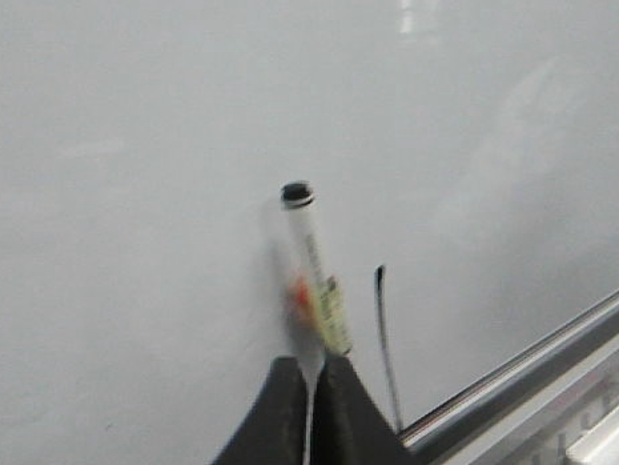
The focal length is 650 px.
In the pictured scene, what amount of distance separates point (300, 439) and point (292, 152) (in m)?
0.240

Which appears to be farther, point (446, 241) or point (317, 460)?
point (446, 241)

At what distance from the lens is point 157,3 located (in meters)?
0.262

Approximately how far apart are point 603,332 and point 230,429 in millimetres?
396

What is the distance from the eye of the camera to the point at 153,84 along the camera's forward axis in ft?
0.874

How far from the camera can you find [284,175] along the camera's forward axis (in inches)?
12.46

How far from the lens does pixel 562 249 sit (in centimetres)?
50.3

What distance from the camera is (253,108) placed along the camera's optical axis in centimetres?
29.8

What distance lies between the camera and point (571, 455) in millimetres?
577

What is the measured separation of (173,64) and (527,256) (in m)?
0.305

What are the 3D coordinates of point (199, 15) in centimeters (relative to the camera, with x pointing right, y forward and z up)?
(-4.6, 27.4, 9.1)

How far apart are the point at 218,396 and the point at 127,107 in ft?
0.466

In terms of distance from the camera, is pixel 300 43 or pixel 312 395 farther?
pixel 300 43

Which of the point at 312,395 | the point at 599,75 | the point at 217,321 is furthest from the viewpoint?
the point at 599,75

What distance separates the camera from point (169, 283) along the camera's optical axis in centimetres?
28.7

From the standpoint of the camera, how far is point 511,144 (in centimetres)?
43.3

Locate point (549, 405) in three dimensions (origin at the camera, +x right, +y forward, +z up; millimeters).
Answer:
(189, 525, -136)

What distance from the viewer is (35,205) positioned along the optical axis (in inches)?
9.66

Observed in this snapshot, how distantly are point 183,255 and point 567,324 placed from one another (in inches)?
14.32

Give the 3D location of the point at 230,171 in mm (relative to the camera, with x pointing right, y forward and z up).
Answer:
(-36, 296, 28)

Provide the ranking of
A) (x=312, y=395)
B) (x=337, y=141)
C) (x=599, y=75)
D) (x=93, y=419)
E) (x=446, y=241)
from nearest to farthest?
1. (x=312, y=395)
2. (x=93, y=419)
3. (x=337, y=141)
4. (x=446, y=241)
5. (x=599, y=75)

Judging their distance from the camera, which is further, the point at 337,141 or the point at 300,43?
the point at 337,141

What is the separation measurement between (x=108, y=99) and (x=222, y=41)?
5.8cm
